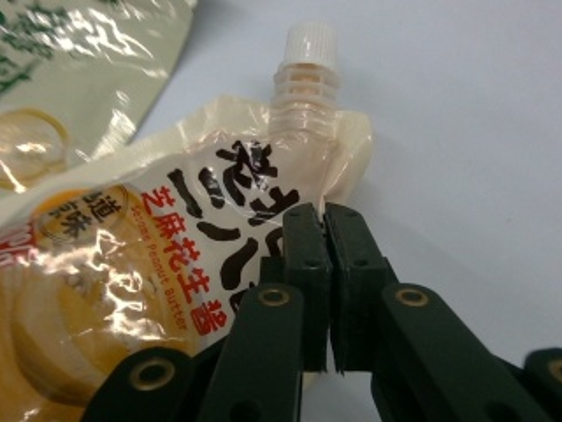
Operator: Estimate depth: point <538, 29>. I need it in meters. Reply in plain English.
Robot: The estimated depth of point <538, 29> from the camera is 0.173 m.
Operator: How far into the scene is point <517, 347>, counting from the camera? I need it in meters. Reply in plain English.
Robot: Relative to the camera, point <517, 347> sits at a depth of 0.118 m.
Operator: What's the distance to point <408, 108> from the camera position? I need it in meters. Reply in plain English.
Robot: Looking through the camera, point <408, 108> is about 0.153 m away.
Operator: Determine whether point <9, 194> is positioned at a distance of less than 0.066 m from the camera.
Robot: no
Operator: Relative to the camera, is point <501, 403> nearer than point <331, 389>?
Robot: yes
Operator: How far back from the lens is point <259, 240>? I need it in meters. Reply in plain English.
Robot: From the viewpoint of this photo, point <259, 240> is 0.100 m away.
